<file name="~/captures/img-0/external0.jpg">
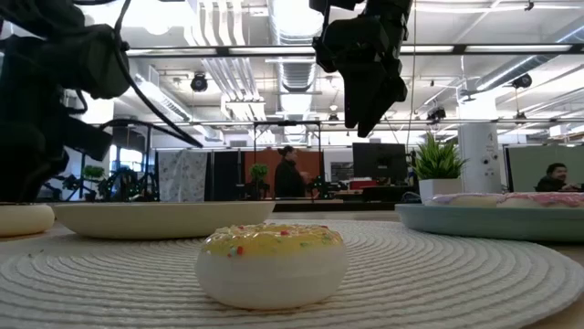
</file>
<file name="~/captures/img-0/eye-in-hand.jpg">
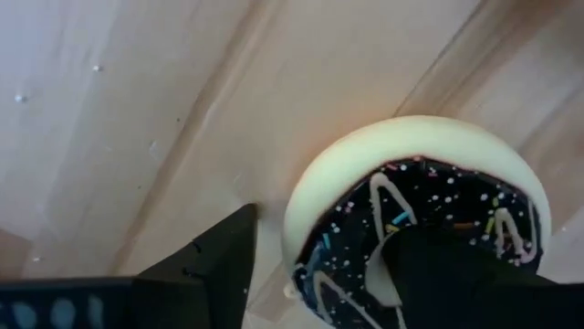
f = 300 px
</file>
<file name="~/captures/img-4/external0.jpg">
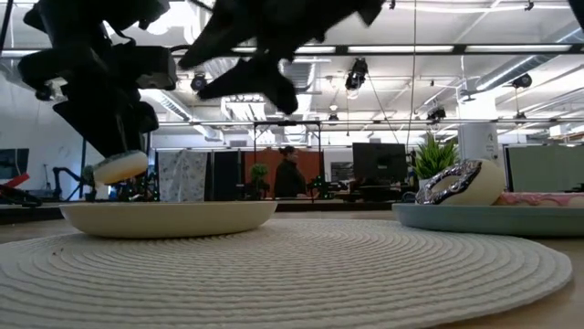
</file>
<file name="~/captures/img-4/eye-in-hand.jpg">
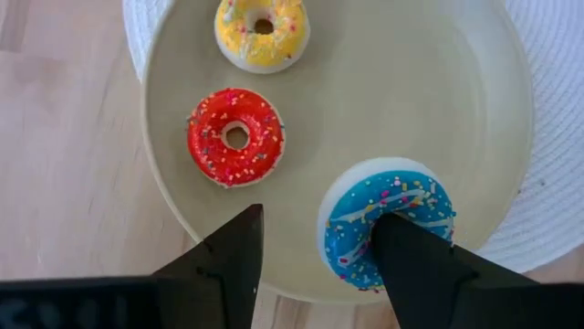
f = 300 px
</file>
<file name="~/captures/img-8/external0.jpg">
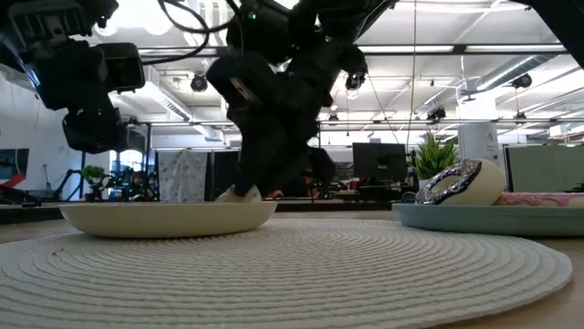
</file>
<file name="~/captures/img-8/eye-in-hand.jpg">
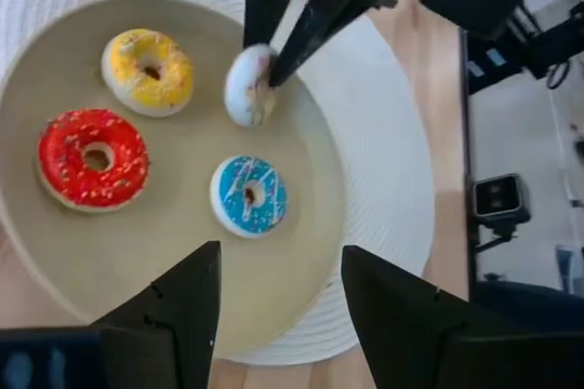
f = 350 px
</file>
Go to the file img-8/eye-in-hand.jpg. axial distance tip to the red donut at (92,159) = 6.1 cm
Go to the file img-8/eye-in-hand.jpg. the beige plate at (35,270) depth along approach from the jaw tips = 1.6 cm
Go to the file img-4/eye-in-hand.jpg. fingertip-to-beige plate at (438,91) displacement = 7.5 cm to the right, 3.8 cm up and 8.3 cm forward
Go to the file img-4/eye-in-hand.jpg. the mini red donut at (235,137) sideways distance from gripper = 4.1 cm to the left
